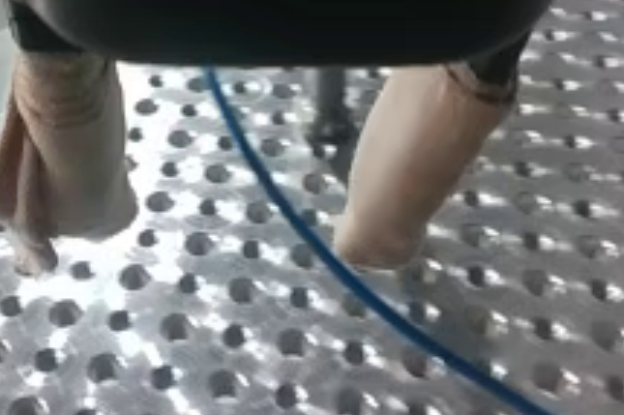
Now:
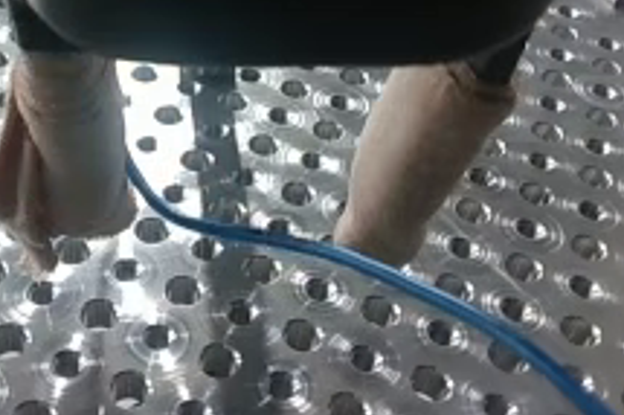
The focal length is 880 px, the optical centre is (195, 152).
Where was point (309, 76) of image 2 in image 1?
hidden
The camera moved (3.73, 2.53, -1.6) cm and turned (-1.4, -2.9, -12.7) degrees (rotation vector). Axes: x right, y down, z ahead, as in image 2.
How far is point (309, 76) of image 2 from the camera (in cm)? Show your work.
Same point in image 1: hidden, so can't triangulate
Depth by eye ≈ 26.4 cm
